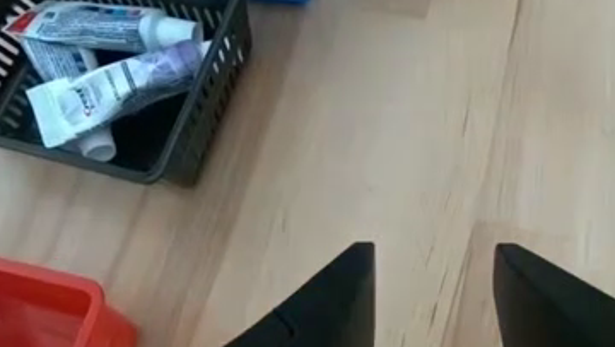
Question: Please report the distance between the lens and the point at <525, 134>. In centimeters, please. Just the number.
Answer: 25.5

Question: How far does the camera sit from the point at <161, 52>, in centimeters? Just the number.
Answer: 28.3

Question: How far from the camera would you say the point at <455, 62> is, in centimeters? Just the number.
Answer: 27.7

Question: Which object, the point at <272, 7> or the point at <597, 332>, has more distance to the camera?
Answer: point at <272, 7>

